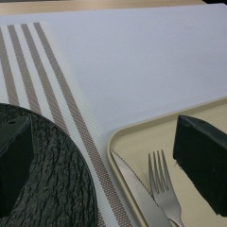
Q1. What's the camera depth reading for the knife at (135,188)? A rough figure will do. Say it as you would aloud.
A1. twenty-one centimetres

Q2. Nearer to camera: the spot at (82,88), or the spot at (54,137)?
A2. the spot at (54,137)

Q3. What is the depth value of the spot at (93,93)? A rough figure will do. Say it as you would aloud.
A3. twenty-nine centimetres

Q4. Report the depth value at the spot at (181,65). A rough figure will do. Say it as you would aloud.
A4. thirty-eight centimetres

